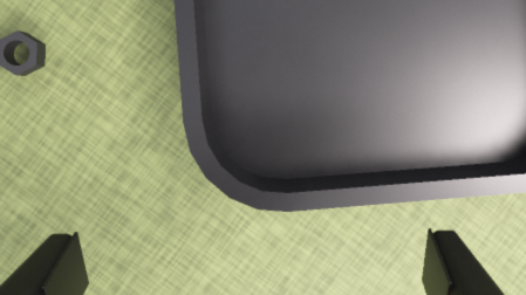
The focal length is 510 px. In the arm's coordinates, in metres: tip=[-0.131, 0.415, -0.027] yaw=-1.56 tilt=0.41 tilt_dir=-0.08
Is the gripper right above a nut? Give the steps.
Nut: pixel (34, 53)
Where the gripper would land: (260, 200)
Offset right in the picture ≈ -0.093 m
Offset up in the picture ≈ 0.057 m
Picture right, in the arm's axes = (cos(yaw), sin(yaw)) = (cos(-1.56), sin(-1.56)) = (0.011, -1.000)
Picture up, in the arm's axes = (-sin(yaw), cos(yaw)) = (1.000, 0.011)
Move = offset right * picture right + offset up * picture up = -0.093 * (0.011, -1.000) + 0.057 * (1.000, 0.011) = (0.056, 0.094) m
New position = tip + move = (-0.131, 0.415) + (0.056, 0.094) = (-0.075, 0.509) m
Distance to move = sqrt(0.056^2 + 0.094^2) = 0.109 m
Lined up (within 0.02 m)? 0.109 >= 0.02, so no
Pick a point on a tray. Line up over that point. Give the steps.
Tray: pixel (387, 31)
Where the gripper would land: (260, 200)
Offset right in the picture ≈ 0.055 m
Offset up in the picture ≈ 0.067 m
Picture right, in the arm's axes = (cos(yaw), sin(yaw)) = (cos(-1.56), sin(-1.56)) = (0.011, -1.000)
Picture up, in the arm's axes = (-sin(yaw), cos(yaw)) = (1.000, 0.011)
Move = offset right * picture right + offset up * picture up = 0.055 * (0.011, -1.000) + 0.067 * (1.000, 0.011) = (0.068, -0.054) m
New position = tip + move = (-0.131, 0.415) + (0.068, -0.054) = (-0.063, 0.361) m
Distance to move = sqrt(0.068^2 + (-0.054)^2) = 0.087 m
Already lined up (within 0.02 m)? 0.087 >= 0.02, so no
